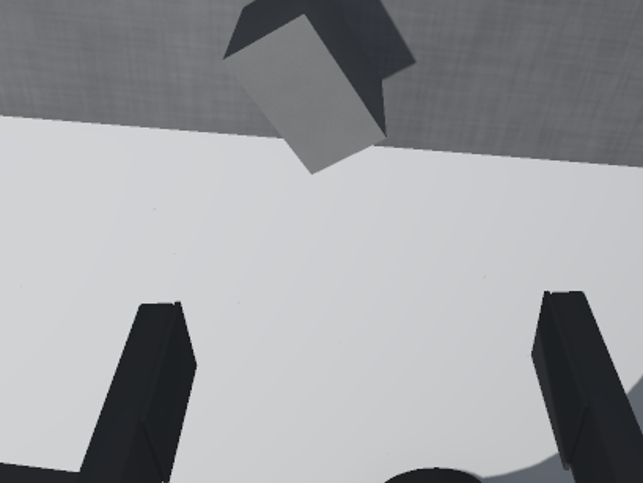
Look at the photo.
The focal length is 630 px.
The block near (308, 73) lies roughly 0.119 m from the fingertips.
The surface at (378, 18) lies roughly 0.169 m from the fingertips.
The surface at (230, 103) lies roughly 0.184 m from the fingertips.
